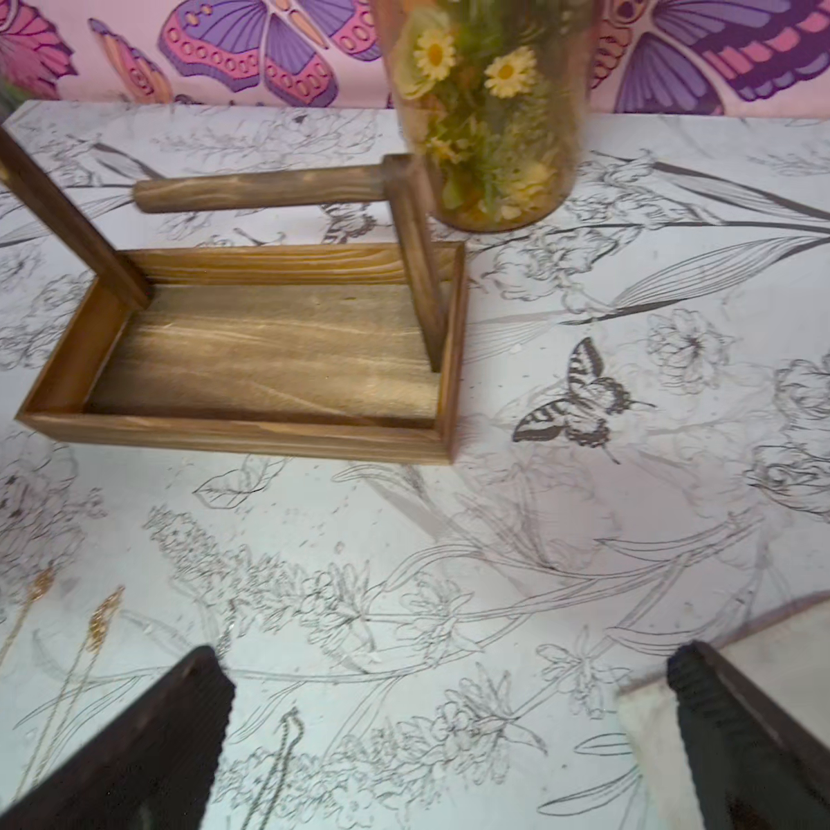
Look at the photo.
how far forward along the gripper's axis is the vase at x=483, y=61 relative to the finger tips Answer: 10.8 inches.
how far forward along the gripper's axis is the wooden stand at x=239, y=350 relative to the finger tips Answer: 11.1 inches.
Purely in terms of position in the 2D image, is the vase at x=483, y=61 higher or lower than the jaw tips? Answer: In the 2D image, the vase at x=483, y=61 appears higher than the jaw tips.
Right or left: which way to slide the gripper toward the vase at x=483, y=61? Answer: Right, I think.
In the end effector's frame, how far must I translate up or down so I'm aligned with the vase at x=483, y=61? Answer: Shift 5.3 inches up.
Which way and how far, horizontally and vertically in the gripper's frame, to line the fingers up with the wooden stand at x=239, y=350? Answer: It's 6.5 inches left and 1.5 inches down.
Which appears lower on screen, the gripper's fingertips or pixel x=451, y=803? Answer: In the picture, pixel x=451, y=803 appears lower than the gripper's fingertips.
